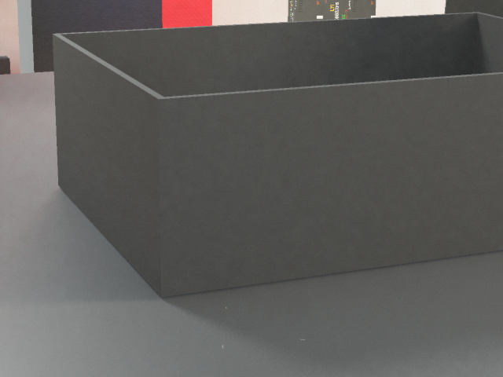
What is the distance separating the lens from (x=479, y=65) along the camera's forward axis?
1.040 metres

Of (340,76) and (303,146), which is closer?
(303,146)

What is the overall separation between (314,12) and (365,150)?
445mm

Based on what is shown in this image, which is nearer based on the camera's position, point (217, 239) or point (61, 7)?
point (217, 239)

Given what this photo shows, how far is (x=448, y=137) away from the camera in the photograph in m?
0.752

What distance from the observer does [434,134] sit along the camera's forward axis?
747 mm

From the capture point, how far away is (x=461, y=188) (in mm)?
766

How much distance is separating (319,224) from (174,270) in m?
0.096

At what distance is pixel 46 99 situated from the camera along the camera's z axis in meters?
1.258

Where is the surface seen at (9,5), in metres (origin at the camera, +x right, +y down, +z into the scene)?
(-0.802, -0.609, 3.927)

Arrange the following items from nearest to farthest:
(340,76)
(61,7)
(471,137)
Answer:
1. (471,137)
2. (340,76)
3. (61,7)

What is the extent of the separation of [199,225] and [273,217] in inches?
1.88

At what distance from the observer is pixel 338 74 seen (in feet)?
3.275

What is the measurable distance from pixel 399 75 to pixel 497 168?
0.868 ft

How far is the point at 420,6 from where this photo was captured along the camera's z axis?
153.30 inches

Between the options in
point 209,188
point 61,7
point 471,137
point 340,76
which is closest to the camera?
point 209,188

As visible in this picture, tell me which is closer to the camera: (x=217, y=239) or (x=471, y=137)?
(x=217, y=239)

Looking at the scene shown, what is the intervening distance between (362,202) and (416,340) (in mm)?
120

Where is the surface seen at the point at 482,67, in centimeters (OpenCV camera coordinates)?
(20.2, -10.5, 103.5)

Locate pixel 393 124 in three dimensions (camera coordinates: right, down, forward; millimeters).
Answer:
(88, -40, 734)

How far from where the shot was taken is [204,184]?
0.695m

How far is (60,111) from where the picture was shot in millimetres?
900

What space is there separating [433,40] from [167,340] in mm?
480
